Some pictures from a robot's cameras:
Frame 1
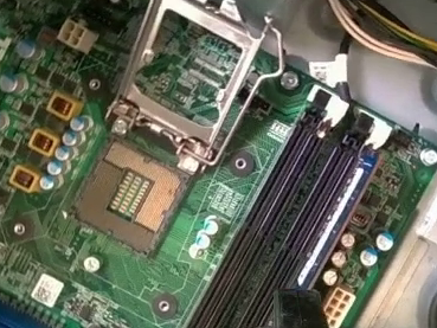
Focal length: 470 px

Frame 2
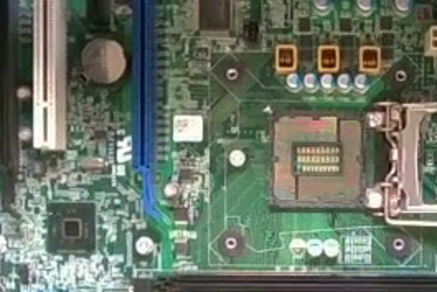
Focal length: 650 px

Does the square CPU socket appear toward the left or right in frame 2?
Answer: Right
